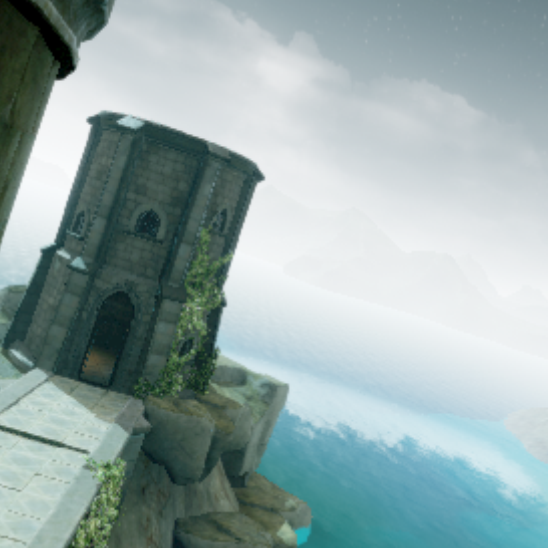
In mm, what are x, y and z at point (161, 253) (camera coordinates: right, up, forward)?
(-4197, 833, 24487)

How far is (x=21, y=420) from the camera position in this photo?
18639 mm

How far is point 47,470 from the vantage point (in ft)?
53.6

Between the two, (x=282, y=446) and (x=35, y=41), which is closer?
(x=35, y=41)

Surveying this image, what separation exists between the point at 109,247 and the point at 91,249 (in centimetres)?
65

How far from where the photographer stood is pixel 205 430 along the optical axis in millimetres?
23320

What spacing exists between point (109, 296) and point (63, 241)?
11.9ft

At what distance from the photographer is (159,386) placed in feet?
78.8

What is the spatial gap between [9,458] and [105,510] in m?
3.25

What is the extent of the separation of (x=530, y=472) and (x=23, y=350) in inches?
1993

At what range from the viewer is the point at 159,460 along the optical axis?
23.2 meters

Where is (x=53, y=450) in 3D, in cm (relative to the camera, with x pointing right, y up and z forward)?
(-582, -463, 1768)

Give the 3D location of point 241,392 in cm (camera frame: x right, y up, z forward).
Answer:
(-151, -572, 3210)

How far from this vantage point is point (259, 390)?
106ft

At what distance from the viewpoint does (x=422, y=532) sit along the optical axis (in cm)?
4798

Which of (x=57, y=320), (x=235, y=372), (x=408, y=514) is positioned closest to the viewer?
(x=57, y=320)

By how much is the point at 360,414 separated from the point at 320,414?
18.8ft

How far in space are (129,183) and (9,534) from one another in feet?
45.9

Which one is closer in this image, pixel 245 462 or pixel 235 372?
pixel 245 462

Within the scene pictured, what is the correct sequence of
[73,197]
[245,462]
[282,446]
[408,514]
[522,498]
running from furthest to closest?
[282,446] > [522,498] > [408,514] > [245,462] > [73,197]

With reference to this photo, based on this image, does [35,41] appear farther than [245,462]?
No

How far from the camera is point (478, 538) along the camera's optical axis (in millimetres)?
48305

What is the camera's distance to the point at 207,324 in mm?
27220
